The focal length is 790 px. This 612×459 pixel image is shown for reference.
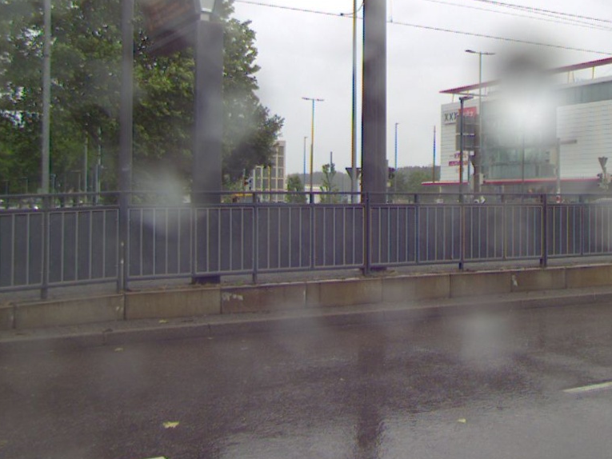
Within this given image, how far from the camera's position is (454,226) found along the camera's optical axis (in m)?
9.91

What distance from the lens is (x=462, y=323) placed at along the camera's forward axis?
9.53 m

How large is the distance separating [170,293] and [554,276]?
534cm

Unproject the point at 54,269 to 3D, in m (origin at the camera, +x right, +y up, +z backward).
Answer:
(-2.37, -0.36, -7.64)

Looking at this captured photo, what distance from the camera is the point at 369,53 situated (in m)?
9.61

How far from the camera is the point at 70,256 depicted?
7.73 meters

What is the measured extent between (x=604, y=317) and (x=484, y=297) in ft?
8.97

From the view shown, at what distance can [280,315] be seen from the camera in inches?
321

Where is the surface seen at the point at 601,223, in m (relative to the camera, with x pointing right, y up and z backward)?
(4.26, 0.08, -11.10)

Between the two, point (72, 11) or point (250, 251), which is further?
point (72, 11)

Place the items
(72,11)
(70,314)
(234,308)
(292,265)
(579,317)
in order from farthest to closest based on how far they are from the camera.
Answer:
(72,11) → (579,317) → (292,265) → (234,308) → (70,314)

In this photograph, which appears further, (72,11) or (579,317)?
(72,11)

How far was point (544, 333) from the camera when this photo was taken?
34.4 ft

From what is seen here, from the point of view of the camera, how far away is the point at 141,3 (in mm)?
9624

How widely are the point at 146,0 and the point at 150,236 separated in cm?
303

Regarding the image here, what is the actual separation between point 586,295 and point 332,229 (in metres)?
3.64

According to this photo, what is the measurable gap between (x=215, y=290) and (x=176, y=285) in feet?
1.33

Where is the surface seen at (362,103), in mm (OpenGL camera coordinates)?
(713, 1506, -9688)

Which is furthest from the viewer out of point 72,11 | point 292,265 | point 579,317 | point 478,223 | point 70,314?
point 72,11

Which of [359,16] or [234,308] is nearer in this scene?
[234,308]

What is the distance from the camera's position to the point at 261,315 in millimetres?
8124

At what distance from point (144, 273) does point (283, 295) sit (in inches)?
59.1

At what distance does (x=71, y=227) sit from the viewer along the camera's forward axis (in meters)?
7.74
